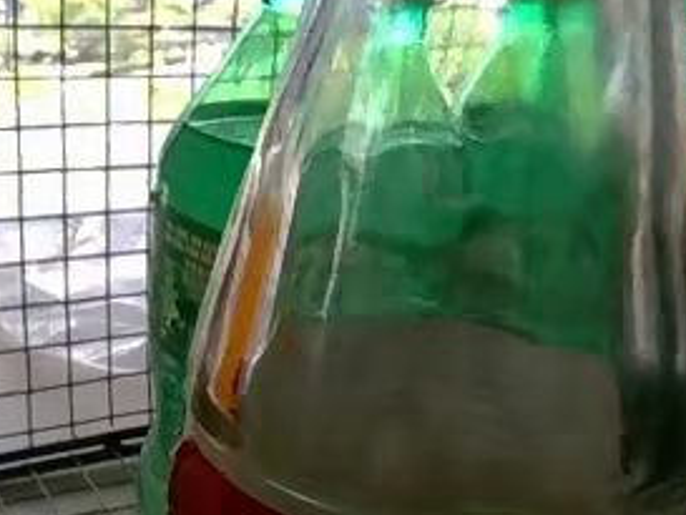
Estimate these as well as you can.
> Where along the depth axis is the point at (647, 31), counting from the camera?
8.2 cm.
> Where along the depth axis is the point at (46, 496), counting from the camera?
27.4 cm.
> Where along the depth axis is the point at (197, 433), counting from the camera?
8.5 cm.
